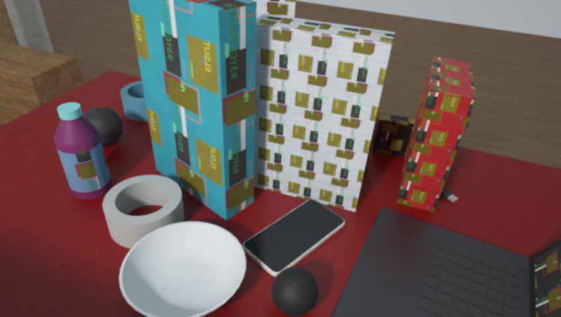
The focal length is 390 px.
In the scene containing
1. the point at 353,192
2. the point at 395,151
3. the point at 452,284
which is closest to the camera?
the point at 452,284

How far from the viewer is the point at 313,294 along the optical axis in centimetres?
45.1

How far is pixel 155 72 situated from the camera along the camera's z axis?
56.2 centimetres

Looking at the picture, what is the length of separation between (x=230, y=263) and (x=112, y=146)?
0.38 metres

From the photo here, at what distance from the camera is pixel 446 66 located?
0.61 m

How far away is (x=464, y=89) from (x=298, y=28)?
0.812 feet

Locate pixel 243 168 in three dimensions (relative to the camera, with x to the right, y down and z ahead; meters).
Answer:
(-0.055, 0.014, 0.576)

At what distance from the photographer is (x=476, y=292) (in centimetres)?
50.1

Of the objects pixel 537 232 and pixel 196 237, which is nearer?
pixel 196 237

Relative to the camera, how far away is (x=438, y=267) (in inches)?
20.93

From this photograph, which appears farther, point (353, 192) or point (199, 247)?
point (353, 192)

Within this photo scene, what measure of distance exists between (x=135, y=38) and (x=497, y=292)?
59.7cm

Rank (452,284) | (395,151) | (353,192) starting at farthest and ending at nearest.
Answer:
(395,151), (353,192), (452,284)

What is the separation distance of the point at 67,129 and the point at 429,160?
534mm

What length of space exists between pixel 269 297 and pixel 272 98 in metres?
0.27

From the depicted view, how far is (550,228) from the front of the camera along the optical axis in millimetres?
623

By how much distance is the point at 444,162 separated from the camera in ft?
1.92

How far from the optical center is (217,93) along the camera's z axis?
48.2cm

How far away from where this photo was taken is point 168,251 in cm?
53.1

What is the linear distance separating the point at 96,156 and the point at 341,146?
371mm

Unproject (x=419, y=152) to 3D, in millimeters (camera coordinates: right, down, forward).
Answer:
(210, -8, 591)

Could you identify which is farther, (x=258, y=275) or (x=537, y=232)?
(x=537, y=232)

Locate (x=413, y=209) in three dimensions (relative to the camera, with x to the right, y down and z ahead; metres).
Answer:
(0.219, 0.084, 0.644)
